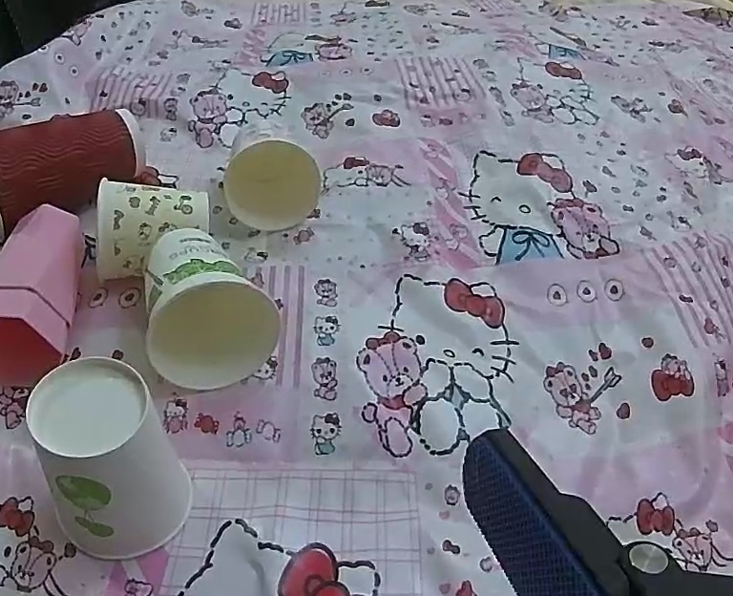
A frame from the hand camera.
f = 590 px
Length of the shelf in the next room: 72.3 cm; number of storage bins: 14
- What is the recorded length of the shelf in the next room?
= 72.3 cm
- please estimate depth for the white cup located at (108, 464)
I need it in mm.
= 203
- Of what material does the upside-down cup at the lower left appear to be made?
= Paper
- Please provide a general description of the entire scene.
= Several cups are grouped on the left side of a pink and white cloth printed with cartoon cats and bears. Most of the cups are pale, while one is dark red with a wavy texture and another object is pink and angular. A black and blue gripper finger extends into view from the lower right.
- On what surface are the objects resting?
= They are resting on a pink and white cloth printed with cartoon characters.
